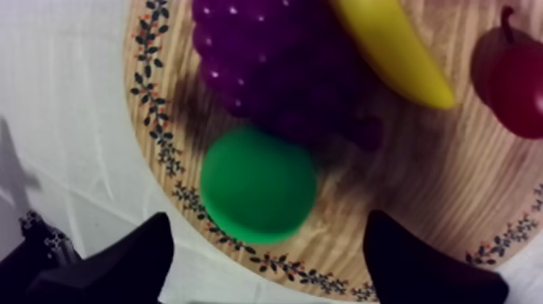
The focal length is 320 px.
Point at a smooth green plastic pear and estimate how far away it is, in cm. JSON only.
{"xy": [258, 185], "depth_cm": 15.1}
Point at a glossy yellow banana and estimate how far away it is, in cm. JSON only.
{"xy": [392, 49], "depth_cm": 12.2}
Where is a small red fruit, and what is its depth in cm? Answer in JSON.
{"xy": [514, 76], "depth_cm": 10.7}
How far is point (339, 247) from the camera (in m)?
0.21
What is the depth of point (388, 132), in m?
0.17
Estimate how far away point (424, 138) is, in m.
0.17
